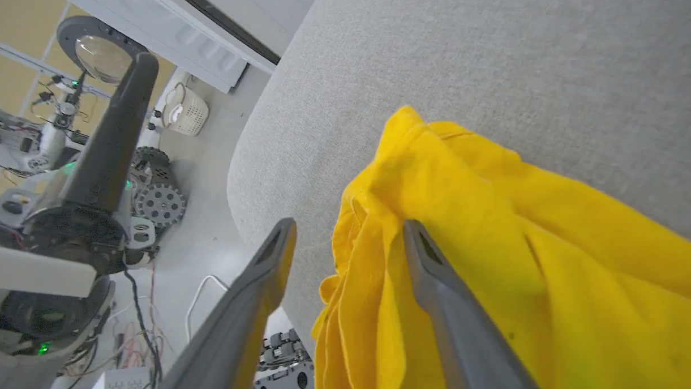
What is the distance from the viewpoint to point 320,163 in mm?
233

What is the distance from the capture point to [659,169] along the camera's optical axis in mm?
99

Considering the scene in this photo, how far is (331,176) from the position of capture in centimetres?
22.0

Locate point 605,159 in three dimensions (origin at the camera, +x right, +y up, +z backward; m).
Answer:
(0.108, 0.014, -0.110)

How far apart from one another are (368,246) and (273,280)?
0.045 metres

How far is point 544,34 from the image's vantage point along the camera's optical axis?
5.58 inches

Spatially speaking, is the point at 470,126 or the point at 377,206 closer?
the point at 377,206

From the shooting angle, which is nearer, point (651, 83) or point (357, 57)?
point (651, 83)

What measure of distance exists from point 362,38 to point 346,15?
0.168 ft

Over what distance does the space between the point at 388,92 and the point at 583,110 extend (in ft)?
0.384

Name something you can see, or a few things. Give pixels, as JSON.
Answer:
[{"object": "small white basket", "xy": [184, 112]}]

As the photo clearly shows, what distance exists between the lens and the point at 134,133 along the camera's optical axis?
160 millimetres

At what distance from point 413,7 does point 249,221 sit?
247mm

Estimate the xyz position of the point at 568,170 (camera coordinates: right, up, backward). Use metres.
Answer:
(0.098, 0.010, -0.118)

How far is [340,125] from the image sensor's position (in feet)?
0.744

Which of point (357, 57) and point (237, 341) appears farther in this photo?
point (357, 57)

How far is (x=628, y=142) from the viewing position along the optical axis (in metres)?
0.107

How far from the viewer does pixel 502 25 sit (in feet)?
0.520
